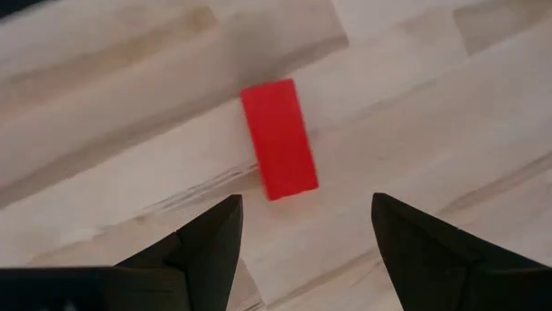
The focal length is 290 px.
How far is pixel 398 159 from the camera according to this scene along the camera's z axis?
191mm

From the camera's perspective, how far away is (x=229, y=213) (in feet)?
0.290

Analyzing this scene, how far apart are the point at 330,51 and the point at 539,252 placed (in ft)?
0.674

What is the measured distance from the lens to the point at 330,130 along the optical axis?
0.187 metres

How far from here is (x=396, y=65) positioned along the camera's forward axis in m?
0.187

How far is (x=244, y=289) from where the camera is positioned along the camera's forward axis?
19.0 cm

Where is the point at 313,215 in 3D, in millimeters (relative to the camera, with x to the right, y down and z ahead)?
(24, 39, 190)

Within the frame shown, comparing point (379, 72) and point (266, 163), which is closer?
point (266, 163)

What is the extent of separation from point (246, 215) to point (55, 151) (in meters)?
0.120

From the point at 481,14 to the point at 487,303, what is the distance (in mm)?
207

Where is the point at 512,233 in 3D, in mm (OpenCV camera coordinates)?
(167, 55, 200)

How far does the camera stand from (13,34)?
17.2 centimetres

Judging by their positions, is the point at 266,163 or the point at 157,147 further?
the point at 157,147

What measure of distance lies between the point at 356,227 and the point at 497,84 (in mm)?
136

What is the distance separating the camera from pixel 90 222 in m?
0.181

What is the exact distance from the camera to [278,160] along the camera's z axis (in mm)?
157

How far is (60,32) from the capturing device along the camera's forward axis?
0.173 m

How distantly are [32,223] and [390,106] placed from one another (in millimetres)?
233

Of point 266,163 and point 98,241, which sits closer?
point 266,163

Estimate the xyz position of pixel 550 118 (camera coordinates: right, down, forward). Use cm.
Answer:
(19.0, -2.5, 19.7)

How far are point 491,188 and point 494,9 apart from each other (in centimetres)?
12.0
